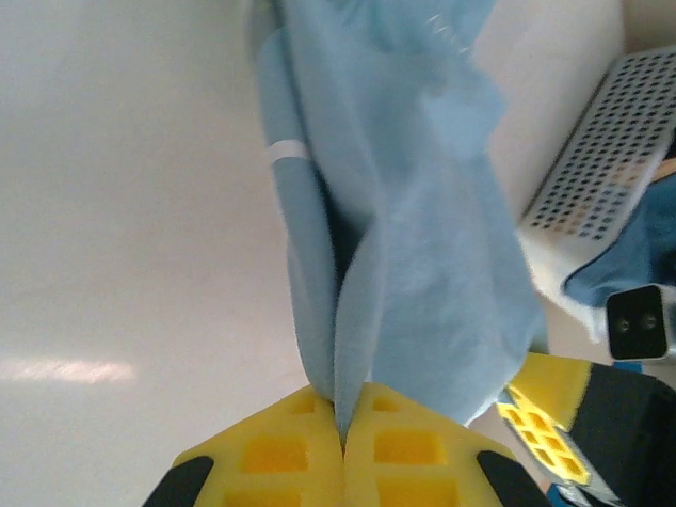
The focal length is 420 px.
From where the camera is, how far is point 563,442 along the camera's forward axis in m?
0.186

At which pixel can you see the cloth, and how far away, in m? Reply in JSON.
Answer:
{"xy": [413, 242], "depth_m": 0.185}

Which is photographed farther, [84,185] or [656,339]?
[656,339]

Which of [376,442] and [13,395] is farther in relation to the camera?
[13,395]

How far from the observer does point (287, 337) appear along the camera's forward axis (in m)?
0.281

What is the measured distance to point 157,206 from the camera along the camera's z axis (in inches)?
7.40

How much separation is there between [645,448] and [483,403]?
0.259 ft

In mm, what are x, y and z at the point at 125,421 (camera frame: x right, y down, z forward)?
(-110, 87, 216)

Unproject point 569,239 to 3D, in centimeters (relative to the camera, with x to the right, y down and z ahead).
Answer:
(24.2, -1.4, 43.5)

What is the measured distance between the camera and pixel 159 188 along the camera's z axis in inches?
7.31

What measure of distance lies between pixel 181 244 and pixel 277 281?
0.228 feet

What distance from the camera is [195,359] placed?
0.766ft

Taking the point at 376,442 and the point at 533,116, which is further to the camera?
the point at 533,116

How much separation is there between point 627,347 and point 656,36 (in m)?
0.456

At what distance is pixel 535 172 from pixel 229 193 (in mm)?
386

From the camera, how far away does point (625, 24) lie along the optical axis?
0.499m

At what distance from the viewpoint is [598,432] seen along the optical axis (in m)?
0.183

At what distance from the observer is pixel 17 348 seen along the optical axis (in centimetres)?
16.7
